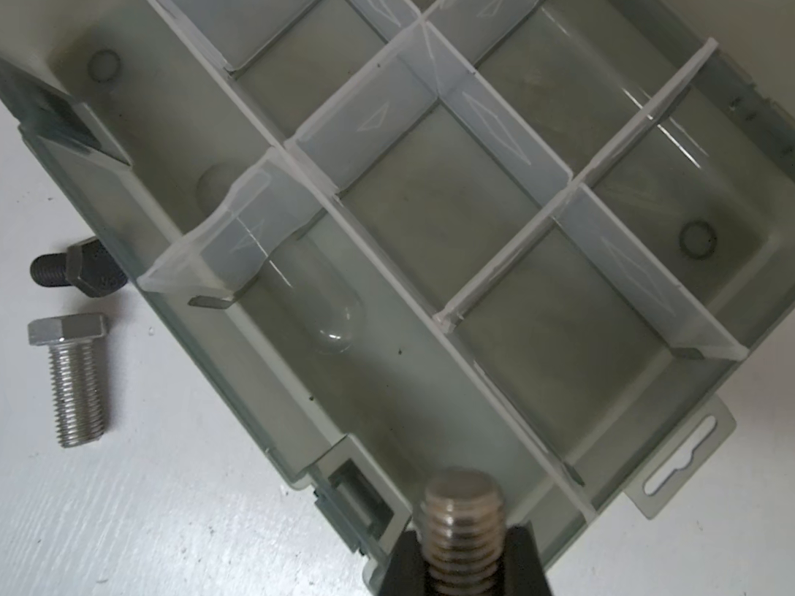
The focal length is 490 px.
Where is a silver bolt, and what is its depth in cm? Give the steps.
Location: (70, 336)
Opposite edges: (66, 315), (83, 443)
Size in the image = sqrt((83 - 66)^2 + (443 - 315)^2) = 129 px
Actual size: about 5.0 cm
Distance = focal length * actual size / size in the image = 490 * 5.0 / 129 = 19.0 cm
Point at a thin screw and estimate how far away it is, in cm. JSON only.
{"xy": [465, 506], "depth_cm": 7.7}
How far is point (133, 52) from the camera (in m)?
0.229
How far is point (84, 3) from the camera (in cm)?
22.4
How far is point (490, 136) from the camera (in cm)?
19.9
